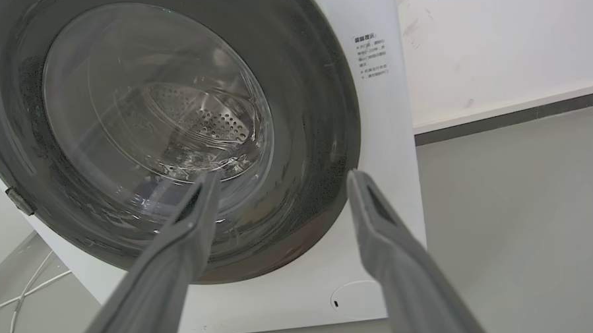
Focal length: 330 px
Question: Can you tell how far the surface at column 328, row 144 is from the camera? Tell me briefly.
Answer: Estimated at 36.4 centimetres.

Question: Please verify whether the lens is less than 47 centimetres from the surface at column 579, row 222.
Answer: No.

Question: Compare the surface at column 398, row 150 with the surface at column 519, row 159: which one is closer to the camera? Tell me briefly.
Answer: the surface at column 398, row 150

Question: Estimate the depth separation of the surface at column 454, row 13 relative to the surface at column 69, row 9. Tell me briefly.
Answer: 51.6 centimetres behind.

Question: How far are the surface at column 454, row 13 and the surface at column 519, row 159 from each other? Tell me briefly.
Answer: Looks like 41.8 centimetres.

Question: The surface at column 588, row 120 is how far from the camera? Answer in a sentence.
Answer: I'd say 91.4 centimetres.

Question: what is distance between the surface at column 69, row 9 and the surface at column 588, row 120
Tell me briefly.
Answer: ~120.3 centimetres

